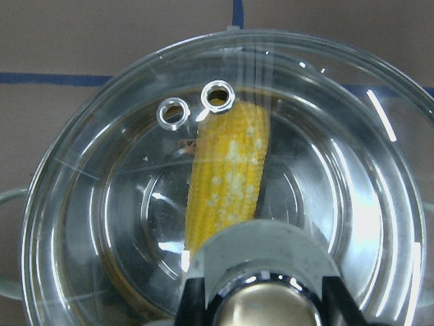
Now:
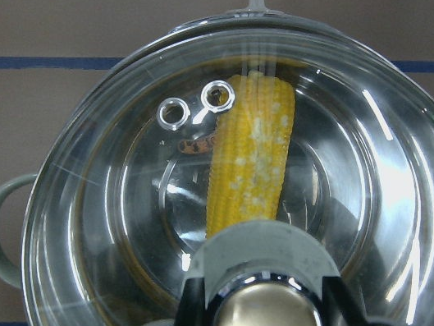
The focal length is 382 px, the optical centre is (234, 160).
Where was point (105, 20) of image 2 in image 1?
[95, 40]
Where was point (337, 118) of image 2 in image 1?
[311, 139]
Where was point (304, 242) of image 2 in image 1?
moved
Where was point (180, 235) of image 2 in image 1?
[161, 246]
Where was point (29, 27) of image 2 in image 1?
[23, 45]
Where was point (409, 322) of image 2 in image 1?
out of view
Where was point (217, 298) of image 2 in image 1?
moved
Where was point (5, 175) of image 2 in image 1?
out of view
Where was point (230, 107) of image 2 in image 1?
moved
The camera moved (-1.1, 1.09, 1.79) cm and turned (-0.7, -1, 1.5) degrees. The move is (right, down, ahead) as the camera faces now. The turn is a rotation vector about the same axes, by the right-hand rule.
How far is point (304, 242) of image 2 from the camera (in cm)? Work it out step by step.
Same point in image 1: it moved, so can't triangulate
Depth by eye ≈ 16.3 cm
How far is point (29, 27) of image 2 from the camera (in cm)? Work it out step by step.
Same point in image 1: (23, 45)
Lens distortion: small
With the camera's turn undone = (23, 45) rotated by (0.7, 1, -1.5) degrees = (28, 46)
Disparity in y = 46 − 27 = 19 px
Pixels from centre = 46 − 160 = -114 px
Depth = (focal length × move down − pixels from centre × move ahead) / disparity = (382 × 1.09 − (-114) × 1.79) / 19 = (416.38 − (-204.06)) / 19 = 620.44 / 19 = 32.7 cm
